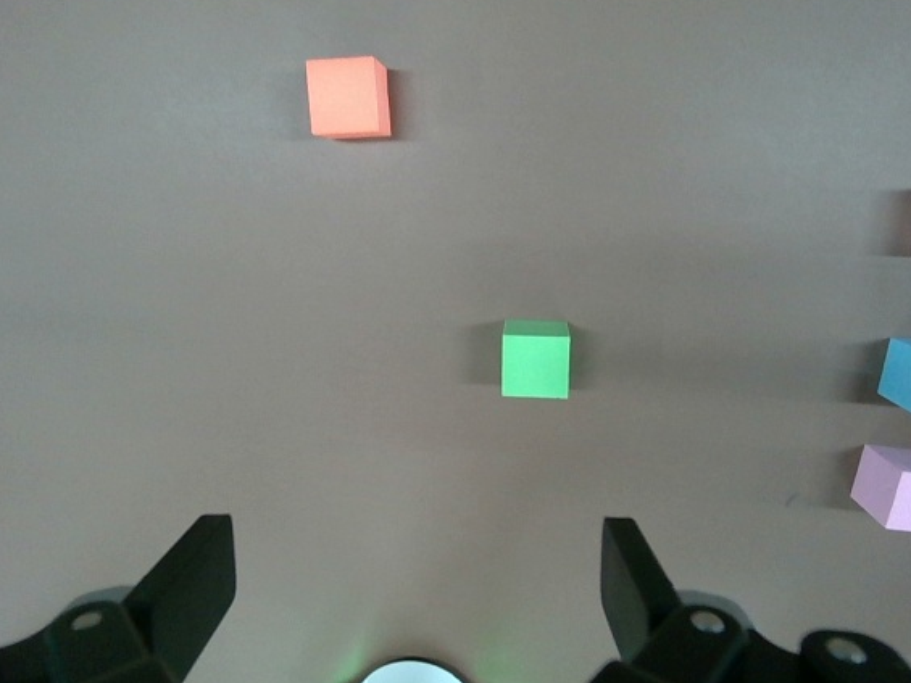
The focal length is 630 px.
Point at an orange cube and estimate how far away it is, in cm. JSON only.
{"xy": [349, 105], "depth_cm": 53.8}
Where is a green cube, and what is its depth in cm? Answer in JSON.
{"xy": [536, 347], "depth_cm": 57.5}
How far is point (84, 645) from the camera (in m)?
0.098
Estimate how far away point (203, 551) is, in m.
0.134
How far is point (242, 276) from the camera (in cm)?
64.3
